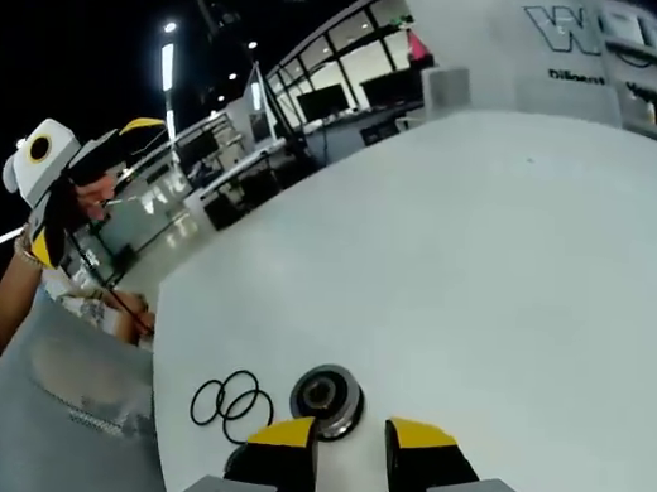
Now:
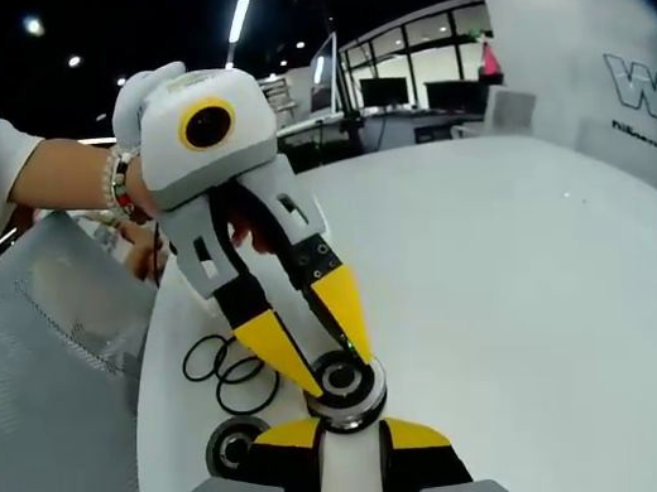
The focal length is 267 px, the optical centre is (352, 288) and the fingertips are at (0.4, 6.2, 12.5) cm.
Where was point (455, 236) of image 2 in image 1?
[411, 233]
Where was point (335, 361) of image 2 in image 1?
[312, 378]
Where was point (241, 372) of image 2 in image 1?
[241, 407]
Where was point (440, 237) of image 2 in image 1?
[397, 237]
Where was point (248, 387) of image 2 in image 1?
[249, 419]
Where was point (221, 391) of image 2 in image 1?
[227, 428]
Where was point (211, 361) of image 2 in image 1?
[213, 404]
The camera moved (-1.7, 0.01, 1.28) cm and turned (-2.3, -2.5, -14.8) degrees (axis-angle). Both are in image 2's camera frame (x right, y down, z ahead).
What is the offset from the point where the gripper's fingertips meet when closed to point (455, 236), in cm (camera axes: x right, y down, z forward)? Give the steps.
In image 1: (411, 233)
Lens distortion: too large to triangulate
Estimated depth ~ 24.6 cm
Right of the camera ~ 10.2 cm
Down from the camera ~ -5.1 cm
Offset = (right, down, depth) - fingertips = (10.2, -5.1, 24.6) - (0.4, 6.2, 12.5) = (9.8, -11.3, 12.1) cm
If I closed now, would that point be between the fingertips? no
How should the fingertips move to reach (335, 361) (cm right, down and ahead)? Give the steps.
In image 1: (312, 378)
Lens distortion: too large to triangulate
Estimated depth ~ 13.4 cm
Right of the camera = (x - centre x) * depth / focal length = (335 - 352) * 13.4 / 267 = -0.9 cm
Down from the camera = (y - centre y) * depth / focal length = (361 - 288) * 13.4 / 267 = 3.7 cm
Offset = (right, down, depth) - fingertips = (-0.9, 3.7, 13.4) - (0.4, 6.2, 12.5) = (-1.3, -2.5, 0.9) cm
If I closed now, would that point be between the fingertips? no
